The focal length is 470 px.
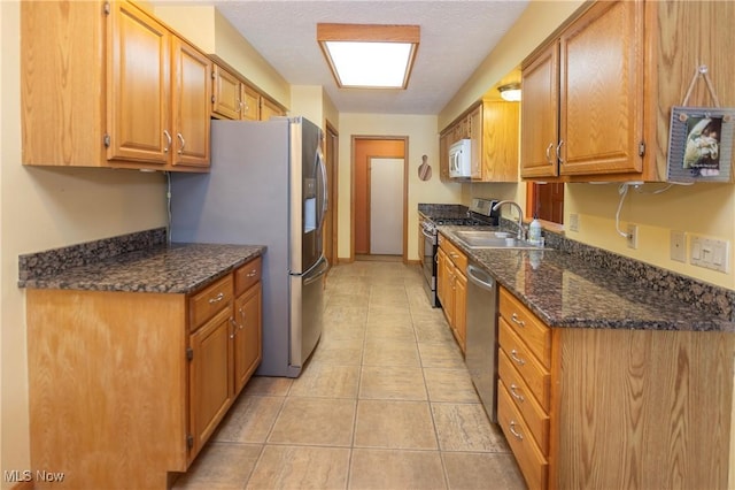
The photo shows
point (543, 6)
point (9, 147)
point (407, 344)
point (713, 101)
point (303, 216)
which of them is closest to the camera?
point (713, 101)

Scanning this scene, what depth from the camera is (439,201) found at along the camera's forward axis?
7352 mm

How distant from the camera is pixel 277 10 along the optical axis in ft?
10.2

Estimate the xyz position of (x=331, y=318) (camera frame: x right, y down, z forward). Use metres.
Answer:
(-0.35, 0.70, 4.55)

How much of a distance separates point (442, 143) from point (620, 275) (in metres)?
4.74

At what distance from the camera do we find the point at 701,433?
5.09ft

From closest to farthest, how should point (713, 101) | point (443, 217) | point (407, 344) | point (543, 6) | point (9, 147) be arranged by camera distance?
point (713, 101)
point (9, 147)
point (543, 6)
point (407, 344)
point (443, 217)

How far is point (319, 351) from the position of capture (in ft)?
11.9

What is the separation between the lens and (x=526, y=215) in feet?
12.9

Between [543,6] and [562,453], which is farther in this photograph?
[543,6]

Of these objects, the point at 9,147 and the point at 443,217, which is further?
the point at 443,217

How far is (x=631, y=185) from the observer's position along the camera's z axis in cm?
206

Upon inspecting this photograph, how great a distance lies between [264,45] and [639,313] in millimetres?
3385

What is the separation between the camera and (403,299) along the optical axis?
5316mm

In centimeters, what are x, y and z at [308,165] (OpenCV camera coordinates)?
(-39, -53, 313)

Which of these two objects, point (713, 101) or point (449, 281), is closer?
point (713, 101)

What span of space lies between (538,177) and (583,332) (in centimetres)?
116

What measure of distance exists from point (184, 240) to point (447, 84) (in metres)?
3.38

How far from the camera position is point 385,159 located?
8.55 metres

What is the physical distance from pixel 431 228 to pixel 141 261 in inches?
130

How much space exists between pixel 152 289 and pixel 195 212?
4.10 ft

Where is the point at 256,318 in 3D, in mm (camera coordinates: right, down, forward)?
(-686, 451, 2932)

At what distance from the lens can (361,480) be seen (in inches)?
81.3
